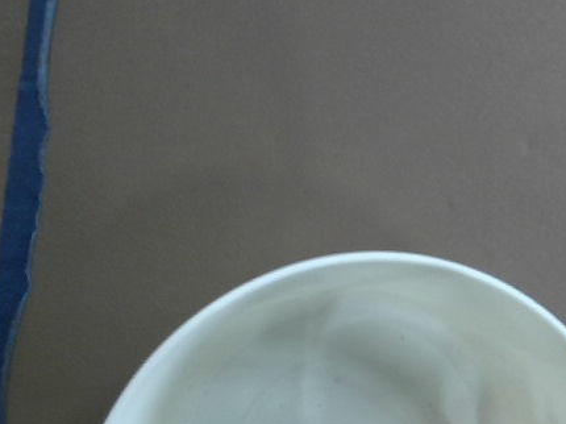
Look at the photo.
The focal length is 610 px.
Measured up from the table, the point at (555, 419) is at 0.6 in.
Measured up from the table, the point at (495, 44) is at 0.0 in.
